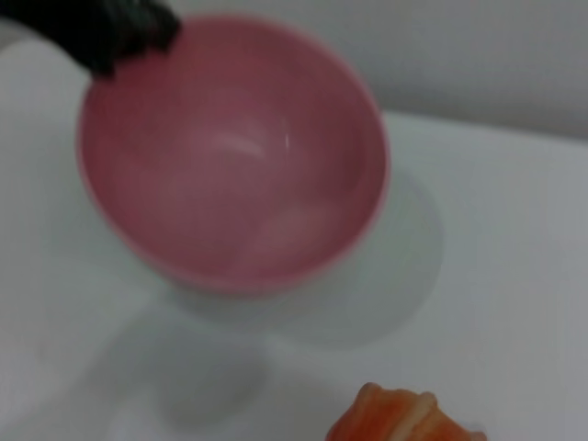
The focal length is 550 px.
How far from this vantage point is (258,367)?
33.9cm

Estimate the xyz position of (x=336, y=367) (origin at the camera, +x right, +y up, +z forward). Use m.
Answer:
(0.022, -0.086, 0.329)

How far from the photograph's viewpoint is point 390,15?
42.3cm

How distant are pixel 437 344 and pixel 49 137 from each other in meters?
0.414

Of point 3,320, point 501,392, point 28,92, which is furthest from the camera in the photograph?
point 28,92

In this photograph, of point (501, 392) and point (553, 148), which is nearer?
point (501, 392)

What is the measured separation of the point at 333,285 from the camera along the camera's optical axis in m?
0.373

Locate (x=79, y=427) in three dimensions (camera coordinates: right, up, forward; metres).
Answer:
(-0.134, -0.125, 0.342)

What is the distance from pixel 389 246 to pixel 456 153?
10.3cm

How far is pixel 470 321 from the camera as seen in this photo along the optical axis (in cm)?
33.5

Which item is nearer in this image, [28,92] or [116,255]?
[116,255]

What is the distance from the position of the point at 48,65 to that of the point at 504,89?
49.6cm

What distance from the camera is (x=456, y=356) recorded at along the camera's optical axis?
32.2cm

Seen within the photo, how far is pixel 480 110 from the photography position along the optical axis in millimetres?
448

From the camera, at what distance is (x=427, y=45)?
428 millimetres

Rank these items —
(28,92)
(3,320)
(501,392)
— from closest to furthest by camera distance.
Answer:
(501,392)
(3,320)
(28,92)

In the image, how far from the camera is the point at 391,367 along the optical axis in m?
0.324

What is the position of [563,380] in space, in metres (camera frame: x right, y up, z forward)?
(0.142, -0.086, 0.303)

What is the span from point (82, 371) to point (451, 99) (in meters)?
0.340

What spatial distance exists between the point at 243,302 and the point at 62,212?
7.74 inches

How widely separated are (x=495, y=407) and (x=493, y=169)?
0.600 ft

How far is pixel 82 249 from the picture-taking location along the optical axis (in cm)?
43.8
